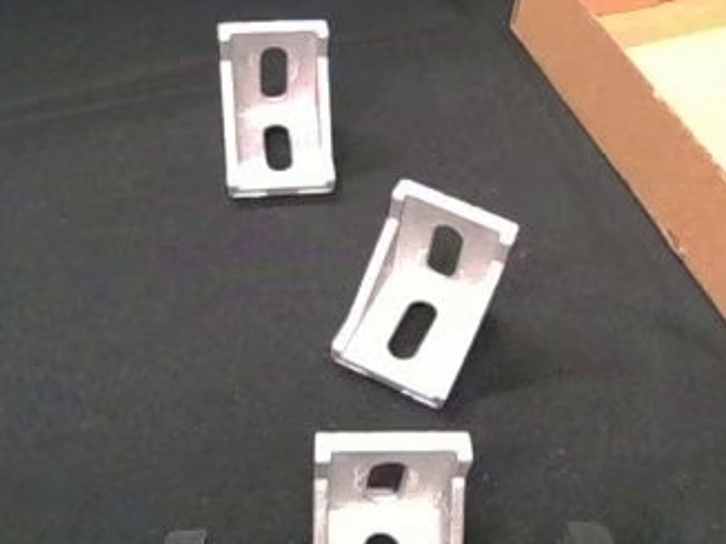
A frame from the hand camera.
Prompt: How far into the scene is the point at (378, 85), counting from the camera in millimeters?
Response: 326

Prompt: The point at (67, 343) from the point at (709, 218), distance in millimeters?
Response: 195

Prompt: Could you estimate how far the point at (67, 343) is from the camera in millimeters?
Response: 251

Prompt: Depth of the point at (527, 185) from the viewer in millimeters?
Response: 302

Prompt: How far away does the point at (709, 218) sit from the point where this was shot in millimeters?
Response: 269

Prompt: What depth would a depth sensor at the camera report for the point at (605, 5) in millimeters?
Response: 355

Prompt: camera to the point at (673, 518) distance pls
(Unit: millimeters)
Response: 236

